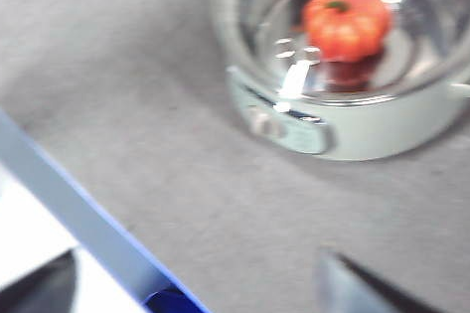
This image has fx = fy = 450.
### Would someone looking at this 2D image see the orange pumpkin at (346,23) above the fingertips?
yes

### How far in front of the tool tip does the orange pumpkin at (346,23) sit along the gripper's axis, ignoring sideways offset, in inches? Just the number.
12.5

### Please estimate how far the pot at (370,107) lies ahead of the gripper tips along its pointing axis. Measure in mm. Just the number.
228

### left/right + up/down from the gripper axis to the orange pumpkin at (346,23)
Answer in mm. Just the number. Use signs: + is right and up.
134, 50

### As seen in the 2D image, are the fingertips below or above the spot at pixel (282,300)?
above

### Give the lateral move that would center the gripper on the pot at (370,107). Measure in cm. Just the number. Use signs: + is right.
13.2

